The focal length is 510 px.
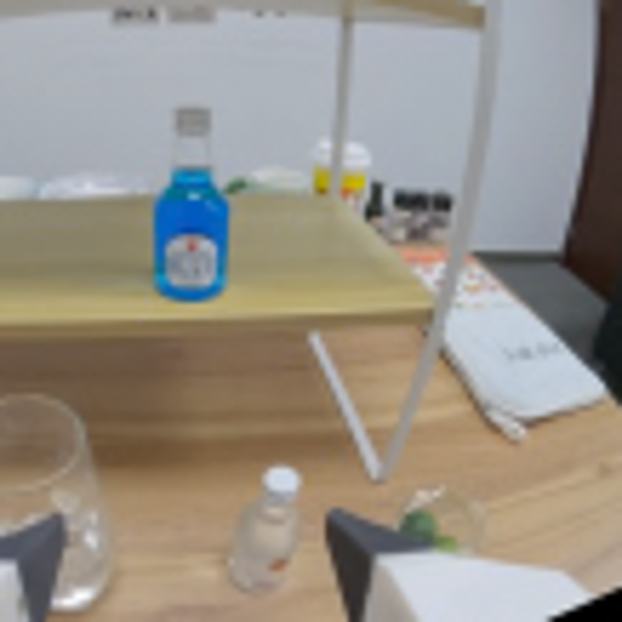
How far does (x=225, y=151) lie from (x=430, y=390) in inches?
69.22

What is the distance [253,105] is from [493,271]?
1541 mm

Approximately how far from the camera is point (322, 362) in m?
0.496

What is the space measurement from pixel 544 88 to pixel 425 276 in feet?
7.466

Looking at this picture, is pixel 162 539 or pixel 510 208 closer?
pixel 162 539

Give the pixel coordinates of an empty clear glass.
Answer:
(25,487)

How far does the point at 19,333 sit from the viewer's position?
0.224 meters

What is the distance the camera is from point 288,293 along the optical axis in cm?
28.2

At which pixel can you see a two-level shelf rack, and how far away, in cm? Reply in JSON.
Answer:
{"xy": [88, 253], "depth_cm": 29.4}

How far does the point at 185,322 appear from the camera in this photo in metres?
0.249

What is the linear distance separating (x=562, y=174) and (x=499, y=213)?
533 millimetres

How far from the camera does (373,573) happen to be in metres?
0.099

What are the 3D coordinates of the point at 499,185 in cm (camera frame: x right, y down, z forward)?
(105.1, -64.4, 251.2)

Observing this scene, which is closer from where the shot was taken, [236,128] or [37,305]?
[37,305]

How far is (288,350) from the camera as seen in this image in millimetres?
510

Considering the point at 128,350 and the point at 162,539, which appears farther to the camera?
the point at 128,350

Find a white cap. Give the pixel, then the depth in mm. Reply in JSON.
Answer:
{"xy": [282, 482], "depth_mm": 243}

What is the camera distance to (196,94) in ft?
6.034

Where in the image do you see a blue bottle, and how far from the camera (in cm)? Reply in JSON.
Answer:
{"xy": [191, 236], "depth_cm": 24.1}

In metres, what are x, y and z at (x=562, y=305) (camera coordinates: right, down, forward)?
(1.336, -0.010, 2.370)

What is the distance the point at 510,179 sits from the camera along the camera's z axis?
8.260 feet
